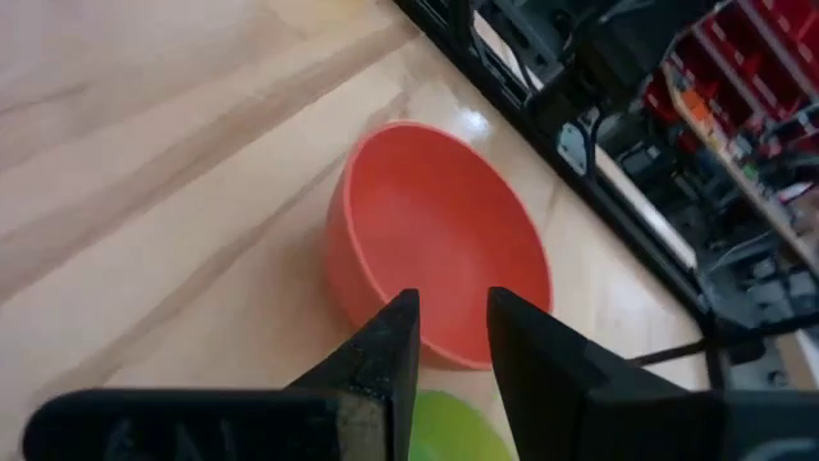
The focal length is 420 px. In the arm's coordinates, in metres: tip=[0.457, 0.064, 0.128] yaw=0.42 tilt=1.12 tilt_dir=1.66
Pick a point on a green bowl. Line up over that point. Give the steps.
Green bowl: at (453, 434)
Where the gripper would land: (272, 418)
Error right in the image ~ 0.093 m
Error up in the image ~ 0.000 m
Image right, in the arm's axes = (cos(yaw), sin(yaw)) = (cos(0.42), sin(0.42)) = (0.913, 0.408)
Image up, in the arm's axes = (-sin(yaw), cos(yaw)) = (-0.408, 0.913)
Move = error right * image right + error up * image up = 0.093 * (0.913, 0.408) + 0.000 * (-0.408, 0.913) = (0.085, 0.038) m
Goal = tip + move = (0.457, 0.064) + (0.085, 0.038) = (0.542, 0.102) m
Distance to move = sqrt(0.085**2 + 0.038**2) = 0.093 m
Lined up before the move (within 0.02 m)? 0.093 >= 0.02, so no
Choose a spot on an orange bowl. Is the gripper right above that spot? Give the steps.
Orange bowl: at (430, 229)
Where the gripper would land: (272, 418)
Error right in the image ~ 0.077 m
Error up in the image ~ 0.131 m
Image right, in the arm's axes = (cos(yaw), sin(yaw)) = (cos(0.42), sin(0.42)) = (0.913, 0.408)
Image up, in the arm's axes = (-sin(yaw), cos(yaw)) = (-0.408, 0.913)
Move = error right * image right + error up * image up = 0.077 * (0.913, 0.408) + 0.131 * (-0.408, 0.913) = (0.017, 0.151) m
Goal = tip + move = (0.457, 0.064) + (0.017, 0.151) = (0.474, 0.215) m
Distance to move = sqrt(0.017**2 + 0.151**2) = 0.152 m
Lined up (within 0.02 m)? 0.152 >= 0.02, so no
